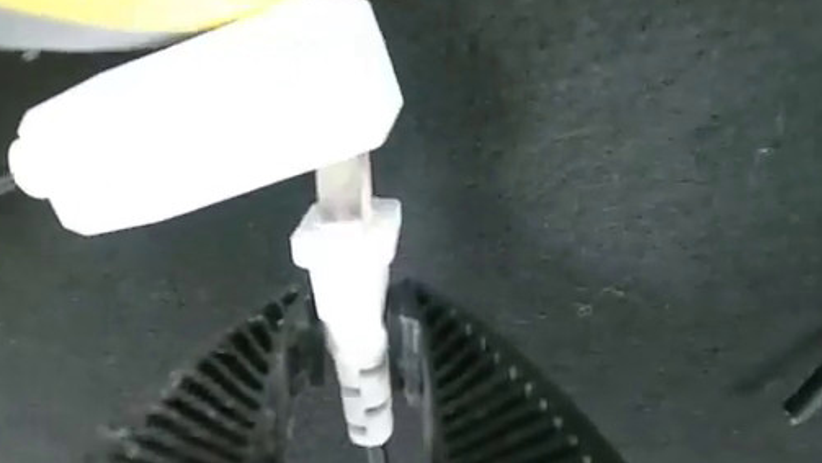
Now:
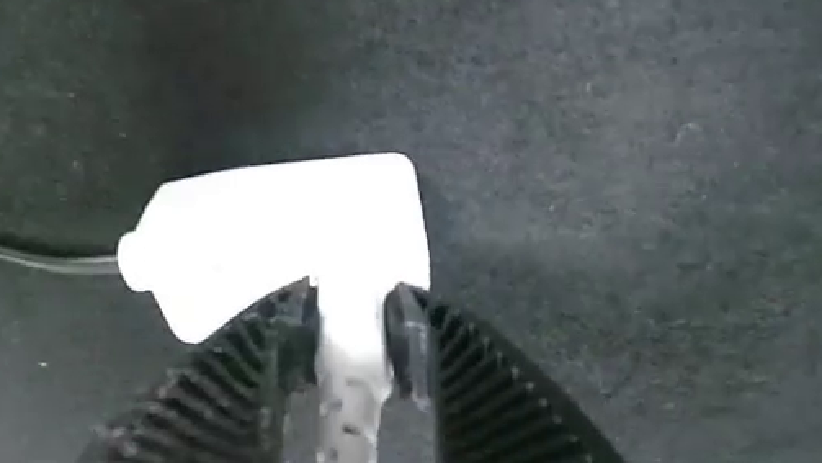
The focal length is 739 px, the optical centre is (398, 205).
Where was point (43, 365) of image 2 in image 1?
out of view
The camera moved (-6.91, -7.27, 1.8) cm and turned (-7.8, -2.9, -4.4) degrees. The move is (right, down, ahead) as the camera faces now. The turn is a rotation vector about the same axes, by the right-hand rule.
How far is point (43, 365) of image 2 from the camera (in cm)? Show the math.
Same point in image 1: out of view, so can't triangulate
Estimated depth ≈ 16.6 cm
